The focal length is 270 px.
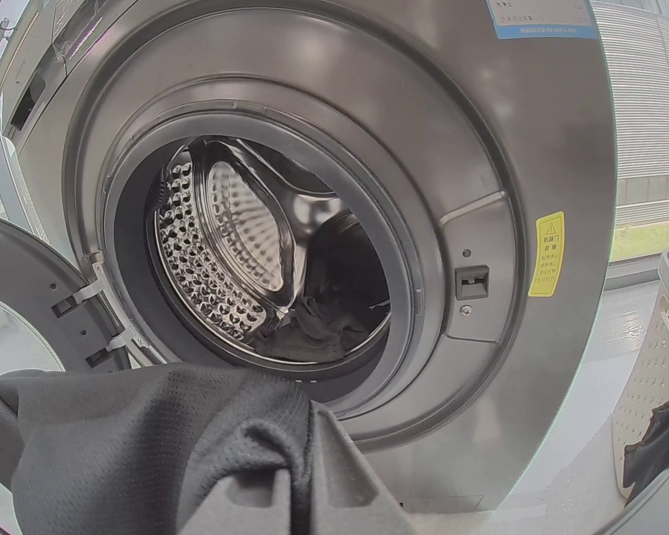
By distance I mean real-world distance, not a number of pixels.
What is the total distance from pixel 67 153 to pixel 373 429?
0.43 metres

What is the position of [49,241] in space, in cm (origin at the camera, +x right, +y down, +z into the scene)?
(-40.0, -3.5, 25.1)

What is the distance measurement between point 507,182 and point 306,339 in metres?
0.28

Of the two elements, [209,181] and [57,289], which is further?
[209,181]

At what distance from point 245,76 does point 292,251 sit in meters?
0.38

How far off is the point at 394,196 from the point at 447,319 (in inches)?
3.74

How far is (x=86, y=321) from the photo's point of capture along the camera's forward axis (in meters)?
0.23

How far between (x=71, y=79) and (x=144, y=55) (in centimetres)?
9.8

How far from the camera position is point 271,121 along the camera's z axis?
144 millimetres

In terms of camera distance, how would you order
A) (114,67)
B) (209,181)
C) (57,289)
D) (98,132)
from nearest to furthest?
(114,67) → (98,132) → (57,289) → (209,181)

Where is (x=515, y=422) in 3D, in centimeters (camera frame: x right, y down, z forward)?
(17.4, 14.3, 21.0)

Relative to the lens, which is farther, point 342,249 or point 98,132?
point 342,249

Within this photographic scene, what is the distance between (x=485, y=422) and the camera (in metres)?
0.22

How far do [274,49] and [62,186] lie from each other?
278mm

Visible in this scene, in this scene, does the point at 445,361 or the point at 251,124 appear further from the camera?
the point at 445,361

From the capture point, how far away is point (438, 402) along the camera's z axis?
0.739 ft

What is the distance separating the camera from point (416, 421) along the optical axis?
0.796ft

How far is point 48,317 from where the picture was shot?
198 millimetres

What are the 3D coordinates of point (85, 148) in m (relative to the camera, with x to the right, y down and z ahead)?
(-0.233, -0.115, 0.175)

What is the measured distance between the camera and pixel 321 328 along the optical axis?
32.9 cm

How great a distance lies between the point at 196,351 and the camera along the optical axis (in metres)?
0.32

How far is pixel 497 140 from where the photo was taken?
0.12 meters

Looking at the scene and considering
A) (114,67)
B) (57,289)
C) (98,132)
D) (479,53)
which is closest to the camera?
(479,53)
